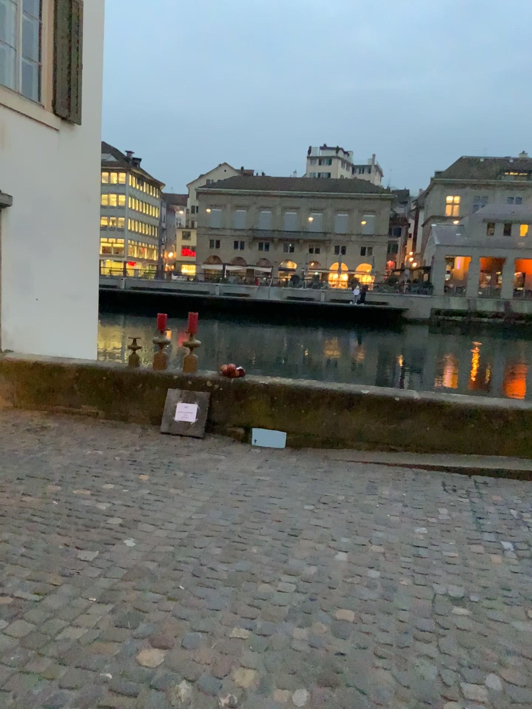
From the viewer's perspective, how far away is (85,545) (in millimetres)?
3123

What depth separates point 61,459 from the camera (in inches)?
181

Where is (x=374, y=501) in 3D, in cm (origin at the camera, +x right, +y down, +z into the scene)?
(76, 108, 411)

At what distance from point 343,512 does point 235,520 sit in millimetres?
743

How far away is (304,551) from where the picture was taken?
3189 millimetres

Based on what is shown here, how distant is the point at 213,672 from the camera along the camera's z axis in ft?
6.81

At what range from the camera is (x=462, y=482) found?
4863 millimetres

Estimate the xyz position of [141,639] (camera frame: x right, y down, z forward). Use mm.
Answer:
(-475, 1126, 2254)

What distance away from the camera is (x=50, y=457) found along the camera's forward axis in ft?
15.3

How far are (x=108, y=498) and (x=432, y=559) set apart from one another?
6.72ft

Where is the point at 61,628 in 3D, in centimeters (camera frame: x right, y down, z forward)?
(-81, 112, 233)

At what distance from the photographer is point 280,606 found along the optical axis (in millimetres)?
2576

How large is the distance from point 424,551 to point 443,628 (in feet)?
2.67

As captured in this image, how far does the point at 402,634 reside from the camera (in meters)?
2.41

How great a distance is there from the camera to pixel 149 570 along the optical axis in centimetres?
287
